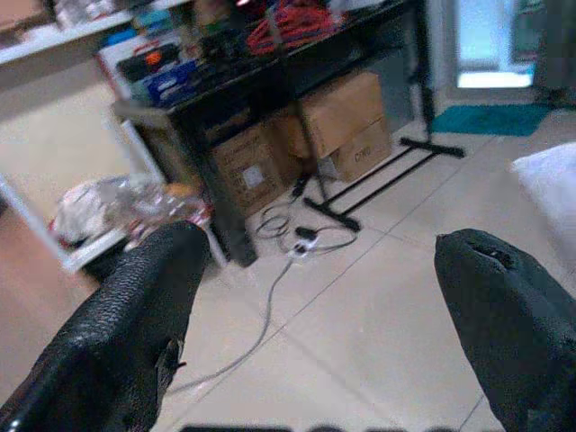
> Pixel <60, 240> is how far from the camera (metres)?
1.457
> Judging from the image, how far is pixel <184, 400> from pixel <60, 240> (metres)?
0.839
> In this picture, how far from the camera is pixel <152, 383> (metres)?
0.068
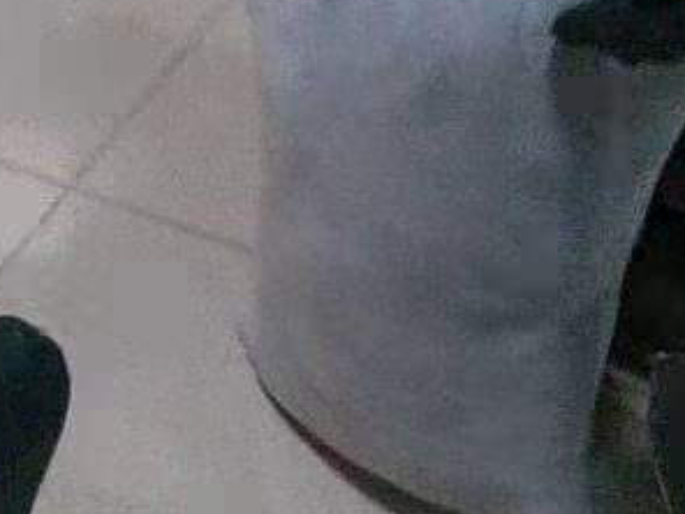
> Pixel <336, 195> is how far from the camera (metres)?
0.482
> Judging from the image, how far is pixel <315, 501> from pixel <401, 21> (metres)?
0.347
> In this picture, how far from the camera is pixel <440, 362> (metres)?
0.519
